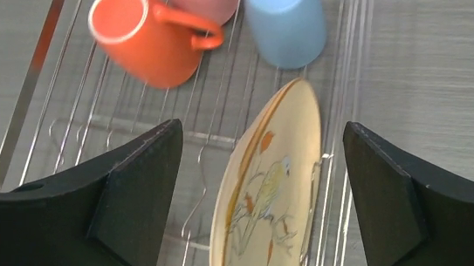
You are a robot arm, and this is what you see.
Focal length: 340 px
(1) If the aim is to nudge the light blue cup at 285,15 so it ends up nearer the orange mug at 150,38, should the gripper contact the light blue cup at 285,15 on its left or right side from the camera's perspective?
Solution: right
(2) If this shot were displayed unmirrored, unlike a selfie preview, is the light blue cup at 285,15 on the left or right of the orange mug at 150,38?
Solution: right
